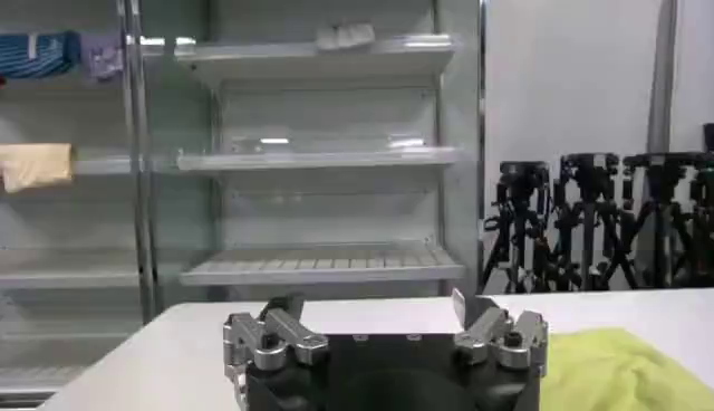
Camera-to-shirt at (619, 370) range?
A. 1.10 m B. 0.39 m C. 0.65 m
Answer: B. 0.39 m
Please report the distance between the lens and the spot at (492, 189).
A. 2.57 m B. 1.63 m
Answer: B. 1.63 m
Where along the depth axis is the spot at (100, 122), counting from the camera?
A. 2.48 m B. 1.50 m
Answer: B. 1.50 m
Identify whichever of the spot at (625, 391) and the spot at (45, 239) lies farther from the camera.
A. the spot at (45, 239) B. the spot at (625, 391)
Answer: A. the spot at (45, 239)
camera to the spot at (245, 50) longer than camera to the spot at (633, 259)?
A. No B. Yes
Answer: A. No
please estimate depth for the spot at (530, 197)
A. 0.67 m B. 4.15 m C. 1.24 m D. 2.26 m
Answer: C. 1.24 m
